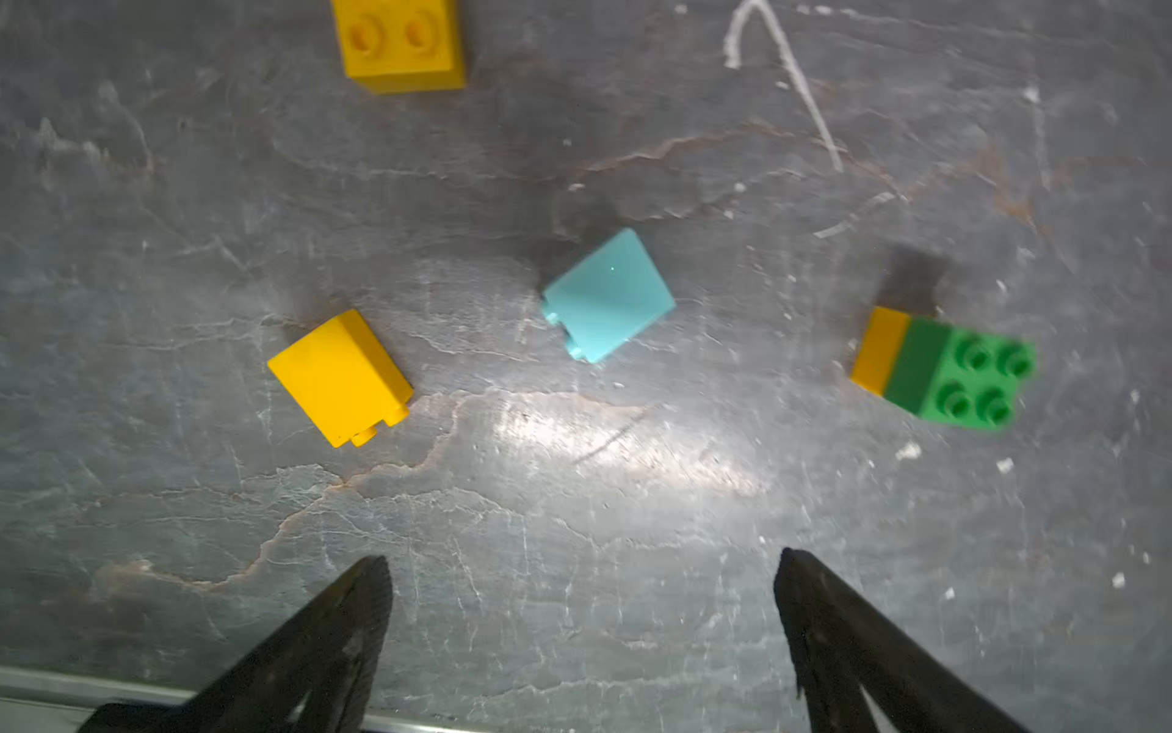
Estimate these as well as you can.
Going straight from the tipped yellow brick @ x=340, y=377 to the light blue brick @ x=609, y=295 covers 103 mm.
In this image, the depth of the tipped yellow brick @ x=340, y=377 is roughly 150 mm.
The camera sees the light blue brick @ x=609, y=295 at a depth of 150 mm.
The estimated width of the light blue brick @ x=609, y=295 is 39 mm.
